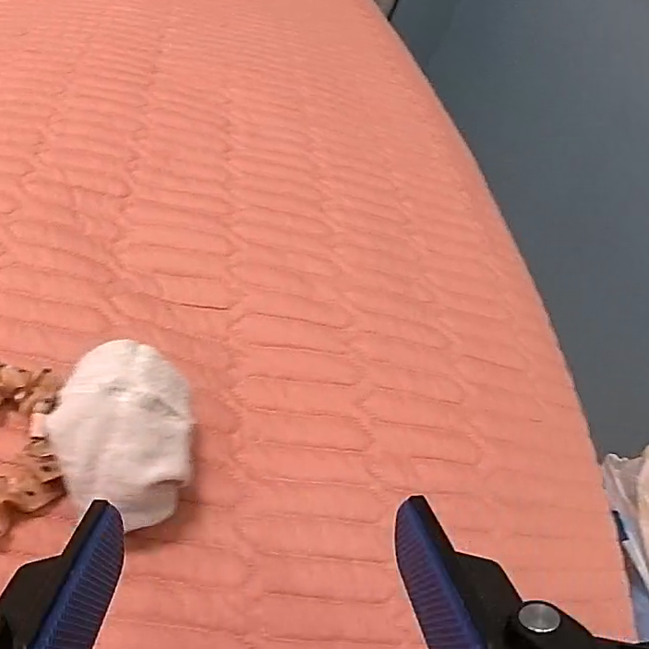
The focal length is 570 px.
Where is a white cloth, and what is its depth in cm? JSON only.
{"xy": [122, 418], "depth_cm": 20.1}
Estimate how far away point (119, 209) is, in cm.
32.1
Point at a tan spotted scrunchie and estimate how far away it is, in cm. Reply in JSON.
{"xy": [30, 481], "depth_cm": 20.8}
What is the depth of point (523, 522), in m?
0.267
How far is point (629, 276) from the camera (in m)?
0.813
